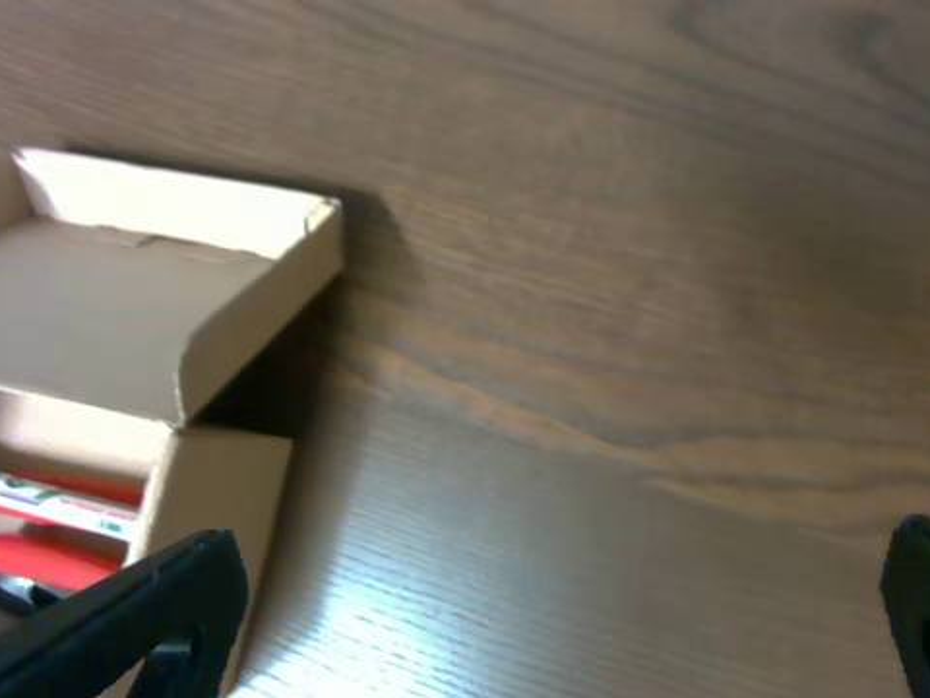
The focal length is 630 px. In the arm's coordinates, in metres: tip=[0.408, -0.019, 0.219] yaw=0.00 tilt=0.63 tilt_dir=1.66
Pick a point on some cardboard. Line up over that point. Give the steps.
Cardboard: at (126, 272)
Going straight down, the gripper lands at: (574, 503)
Error right in the image ~ -0.234 m
Error up in the image ~ 0.115 m
Image right, in the arm's axes = (cos(yaw), sin(yaw)) = (cos(0.00), sin(0.00)) = (1.000, 0.000)
Image up, in the arm's axes = (-sin(yaw), cos(yaw)) = (0.000, 1.000)
Move = error right * image right + error up * image up = -0.234 * (1.000, 0.000) + 0.115 * (0.000, 1.000) = (-0.234, 0.115) m
Goal = tip + move = (0.408, -0.019) + (-0.234, 0.115) = (0.174, 0.096) m
Length of the move = sqrt((-0.234)**2 + 0.115**2) = 0.261 m
Already lined up (within 0.02 m)? 0.261 >= 0.02, so no
